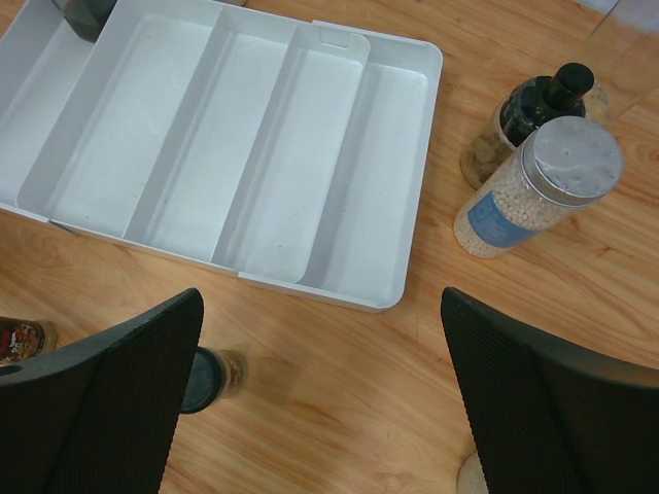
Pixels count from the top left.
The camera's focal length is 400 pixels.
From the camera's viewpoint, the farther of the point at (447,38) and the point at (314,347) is the point at (447,38).
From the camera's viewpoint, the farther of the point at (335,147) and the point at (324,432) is the point at (335,147).
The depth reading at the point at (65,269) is 36.8 cm.
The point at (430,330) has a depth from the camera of 35.9 cm.
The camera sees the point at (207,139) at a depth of 40.1 cm.
